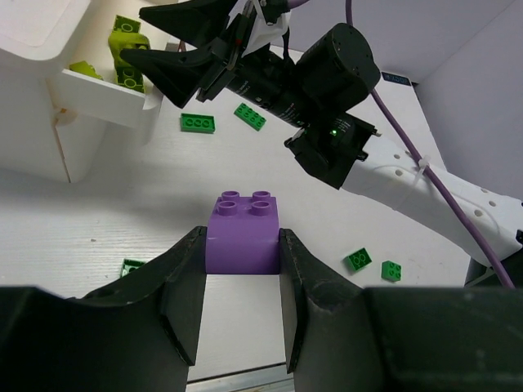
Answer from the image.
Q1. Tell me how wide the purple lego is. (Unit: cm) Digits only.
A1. 3.1

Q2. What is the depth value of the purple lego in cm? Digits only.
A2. 13.6

